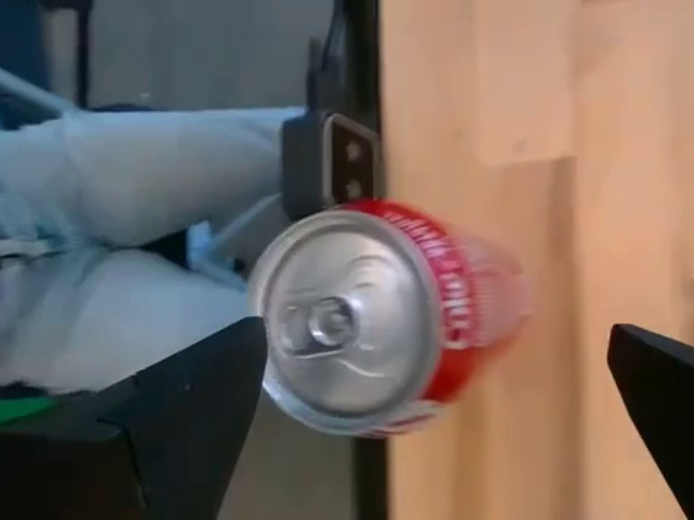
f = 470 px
Centering the claw on the red canned beverage at <388, 295> means moving it 14 millimeters to the left and 8 millimeters up.
